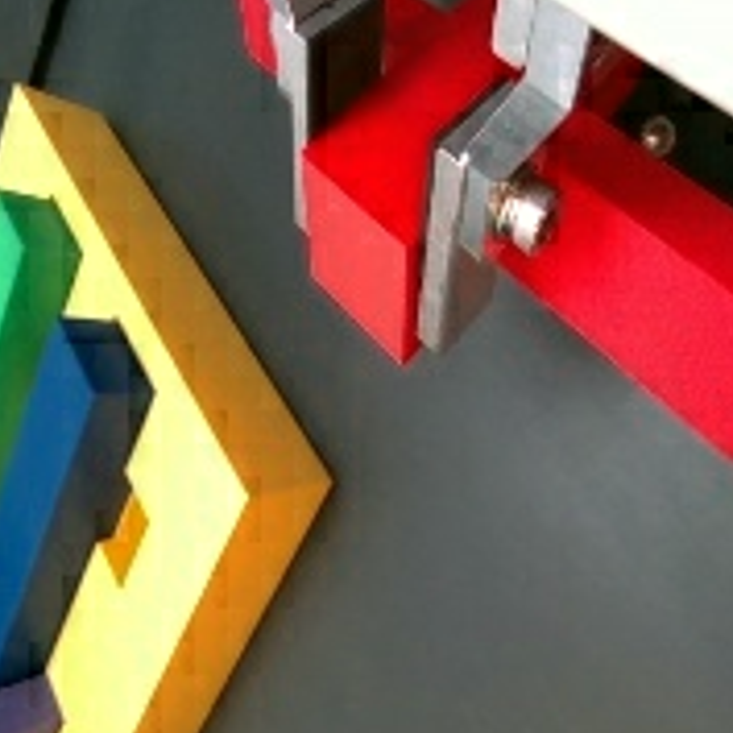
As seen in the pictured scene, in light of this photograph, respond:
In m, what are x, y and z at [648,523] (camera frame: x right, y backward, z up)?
(0.089, -0.206, -0.037)

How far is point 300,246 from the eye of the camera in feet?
0.956

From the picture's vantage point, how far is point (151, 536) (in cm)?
26.5

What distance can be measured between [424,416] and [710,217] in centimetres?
13.3

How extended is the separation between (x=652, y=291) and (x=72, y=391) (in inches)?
8.28

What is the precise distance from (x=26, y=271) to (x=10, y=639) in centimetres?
12.4

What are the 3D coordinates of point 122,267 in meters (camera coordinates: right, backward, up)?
(-0.108, -0.282, 0.033)

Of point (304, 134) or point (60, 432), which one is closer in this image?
point (304, 134)

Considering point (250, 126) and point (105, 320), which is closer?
point (105, 320)

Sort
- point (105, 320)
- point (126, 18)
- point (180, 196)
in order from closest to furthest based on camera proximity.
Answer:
1. point (105, 320)
2. point (180, 196)
3. point (126, 18)

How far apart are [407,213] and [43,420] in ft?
0.637

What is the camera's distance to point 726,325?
129 millimetres

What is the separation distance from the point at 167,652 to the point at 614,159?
21.3cm

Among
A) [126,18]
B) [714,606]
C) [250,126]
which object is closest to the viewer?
[714,606]

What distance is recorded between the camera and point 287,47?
140 millimetres

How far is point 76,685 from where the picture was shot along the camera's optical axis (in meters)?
0.296

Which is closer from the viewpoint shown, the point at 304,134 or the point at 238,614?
the point at 304,134

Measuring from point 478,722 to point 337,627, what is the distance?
0.067 meters

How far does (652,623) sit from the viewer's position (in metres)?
0.205

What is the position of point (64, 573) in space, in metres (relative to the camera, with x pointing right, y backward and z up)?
(-0.136, -0.285, -0.070)

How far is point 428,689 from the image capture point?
250mm

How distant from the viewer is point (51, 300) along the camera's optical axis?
298 millimetres

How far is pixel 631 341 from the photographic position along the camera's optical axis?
0.465 feet
